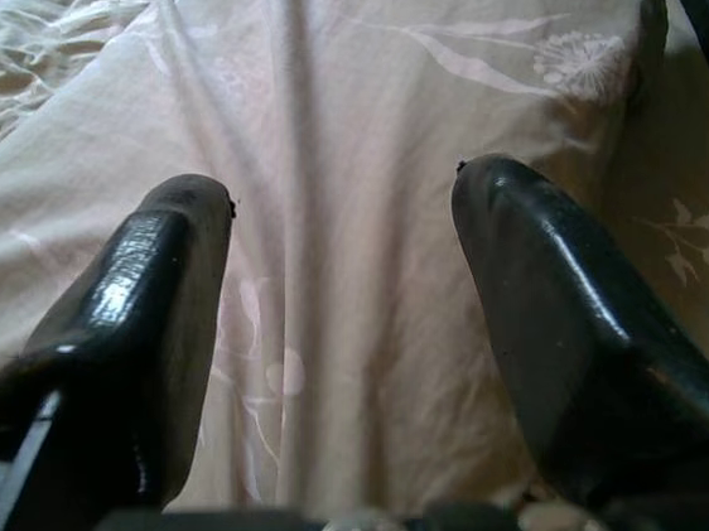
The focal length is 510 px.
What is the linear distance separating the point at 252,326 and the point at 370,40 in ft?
0.632

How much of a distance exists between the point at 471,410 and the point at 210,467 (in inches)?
4.14

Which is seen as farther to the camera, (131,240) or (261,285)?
(261,285)

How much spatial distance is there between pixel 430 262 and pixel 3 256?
215 millimetres

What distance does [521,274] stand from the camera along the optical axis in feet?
0.237

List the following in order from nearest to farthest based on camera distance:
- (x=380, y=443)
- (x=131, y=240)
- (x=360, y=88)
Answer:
1. (x=131, y=240)
2. (x=380, y=443)
3. (x=360, y=88)

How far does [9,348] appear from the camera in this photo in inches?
9.04

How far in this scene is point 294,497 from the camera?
0.612 feet

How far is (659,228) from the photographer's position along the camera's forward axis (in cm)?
39.4

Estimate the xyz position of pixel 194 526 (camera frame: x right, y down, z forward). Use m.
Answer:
(-0.015, 0.024, 0.046)

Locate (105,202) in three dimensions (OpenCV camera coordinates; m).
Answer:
(-0.135, -0.034, 0.268)

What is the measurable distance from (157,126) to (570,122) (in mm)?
232

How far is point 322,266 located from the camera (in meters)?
0.231

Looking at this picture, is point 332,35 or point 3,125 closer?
point 332,35

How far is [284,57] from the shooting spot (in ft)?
1.008

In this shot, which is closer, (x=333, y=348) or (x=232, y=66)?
(x=333, y=348)

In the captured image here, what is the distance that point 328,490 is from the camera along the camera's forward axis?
0.610ft

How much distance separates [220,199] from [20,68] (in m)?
0.526

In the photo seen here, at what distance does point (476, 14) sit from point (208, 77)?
17.1cm

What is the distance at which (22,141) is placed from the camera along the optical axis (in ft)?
0.975

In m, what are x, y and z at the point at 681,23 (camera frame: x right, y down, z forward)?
(0.325, -0.241, 0.502)

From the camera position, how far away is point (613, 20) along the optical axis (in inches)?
11.66

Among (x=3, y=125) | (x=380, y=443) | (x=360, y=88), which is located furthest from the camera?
(x=3, y=125)
